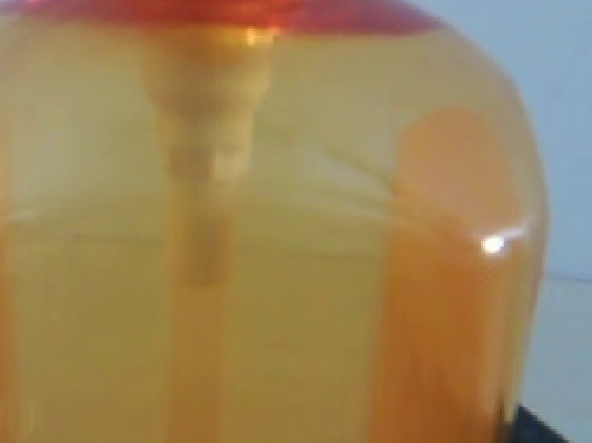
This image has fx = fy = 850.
Question: What distance is pixel (x=542, y=99) from the camera at? A rough figure will do.
Answer: 46 cm.

Question: what is distance of pixel (x=492, y=80) to the camera
A rough figure will do.
Answer: 45 cm.

Question: Estimate how far from the lens pixel (x=582, y=116) is. A rough figure will do.
Answer: 46 cm.

Question: From the camera, how far is pixel (x=411, y=47)? A rough figure will do.
Answer: 43 cm.

Question: How far away does pixel (x=489, y=59) sit from the point where this was shot? A rough figure will do.
Answer: 45 cm.

Question: distance camera pixel (x=520, y=182)
A rough figure will do.
Answer: 47 cm.

